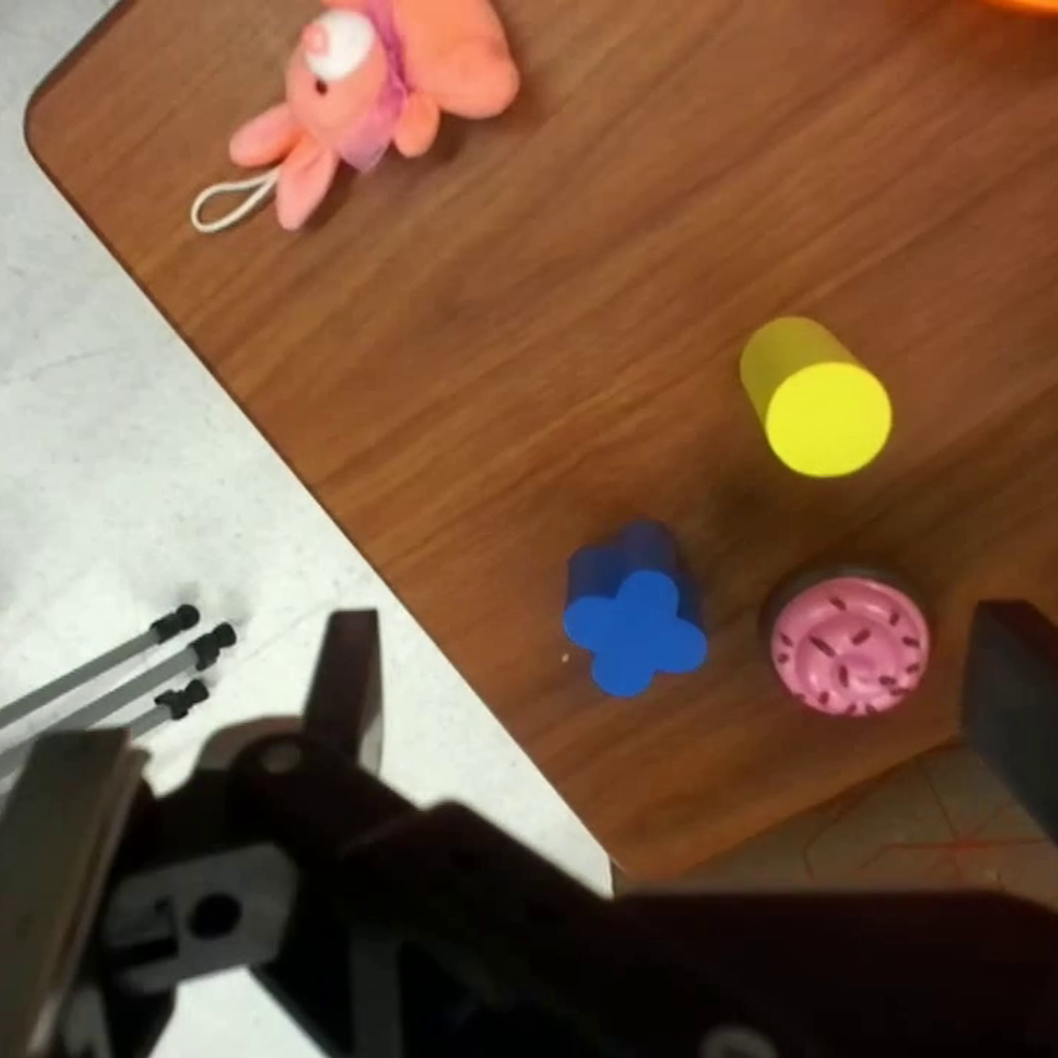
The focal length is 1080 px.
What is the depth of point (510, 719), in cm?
38.7
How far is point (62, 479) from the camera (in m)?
1.218
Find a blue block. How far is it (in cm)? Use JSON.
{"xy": [632, 597], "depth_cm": 31.7}
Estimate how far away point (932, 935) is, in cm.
9.1
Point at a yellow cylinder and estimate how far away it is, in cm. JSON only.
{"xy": [820, 401], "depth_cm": 26.7}
